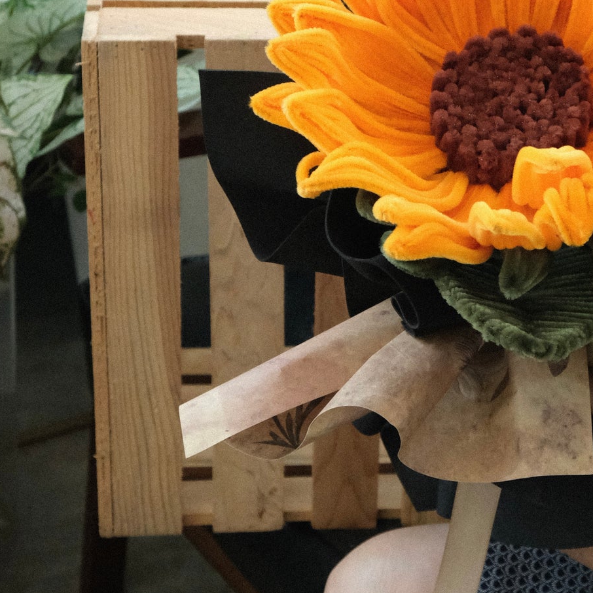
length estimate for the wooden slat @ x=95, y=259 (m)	0.4
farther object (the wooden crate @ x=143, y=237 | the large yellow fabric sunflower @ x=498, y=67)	wooden crate
